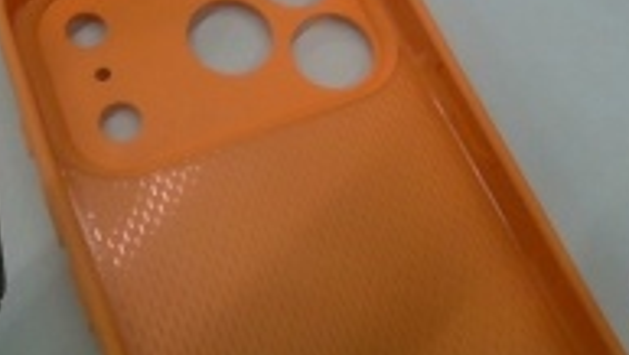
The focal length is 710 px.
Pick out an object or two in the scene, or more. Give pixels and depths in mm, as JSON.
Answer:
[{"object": "case", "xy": [291, 223], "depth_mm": 124}]

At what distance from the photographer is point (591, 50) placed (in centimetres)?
15.4

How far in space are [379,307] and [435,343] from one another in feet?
0.035

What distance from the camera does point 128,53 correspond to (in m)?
0.129

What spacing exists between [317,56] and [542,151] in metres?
0.048

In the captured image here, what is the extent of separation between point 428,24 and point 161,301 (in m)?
0.071

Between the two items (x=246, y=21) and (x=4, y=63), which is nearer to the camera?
(x=4, y=63)

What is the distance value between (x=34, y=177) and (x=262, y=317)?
0.047 m

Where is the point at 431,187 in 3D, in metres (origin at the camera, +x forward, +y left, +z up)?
(0.130, -0.021, -0.002)

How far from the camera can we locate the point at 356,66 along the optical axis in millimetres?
142

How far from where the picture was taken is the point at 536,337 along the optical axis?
12.4cm

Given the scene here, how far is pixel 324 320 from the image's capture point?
11.9cm

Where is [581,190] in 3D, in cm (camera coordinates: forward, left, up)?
(14.1, -5.1, -0.2)

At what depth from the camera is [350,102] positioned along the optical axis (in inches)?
5.26

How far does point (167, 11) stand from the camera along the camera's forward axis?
0.438 ft

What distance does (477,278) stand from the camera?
126 millimetres

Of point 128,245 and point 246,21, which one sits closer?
point 128,245
